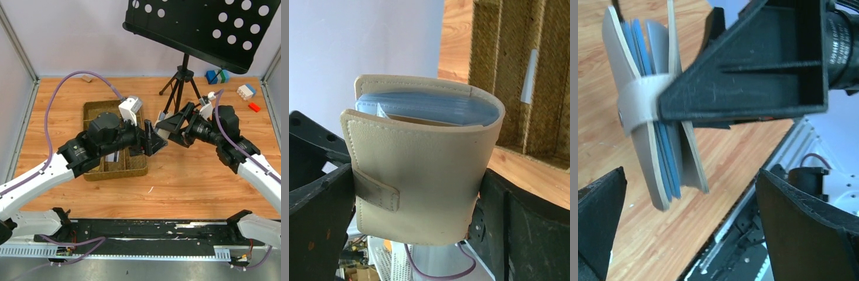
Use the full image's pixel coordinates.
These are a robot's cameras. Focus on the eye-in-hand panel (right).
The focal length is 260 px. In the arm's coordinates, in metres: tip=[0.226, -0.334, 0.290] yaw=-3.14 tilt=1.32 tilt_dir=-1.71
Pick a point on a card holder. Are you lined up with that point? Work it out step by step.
Card holder: at (653, 118)
Going straight down, the gripper lands at: (597, 219)
Gap right in the image ~ -0.034 m, after correcting for the viewing angle (in raw pixels, the point is right of the landing spot)
Gap up in the image ~ 0.017 m
Image right, in the arm's axes = (cos(yaw), sin(yaw)) = (cos(-3.14), sin(-3.14)) = (-1.000, -0.002)
Image up, in the arm's axes = (-sin(yaw), cos(yaw)) = (0.002, -1.000)
Move = gap right * image right + gap up * image up = -0.034 * (-1.000, -0.002) + 0.017 * (0.002, -1.000) = (0.034, -0.017) m
New position = tip + move = (0.226, -0.334) + (0.034, -0.017) = (0.260, -0.351) m
Distance to move = sqrt(0.034**2 + (-0.017)**2) = 0.038 m
Lined up (within 0.02 m)? 0.038 >= 0.02, so no
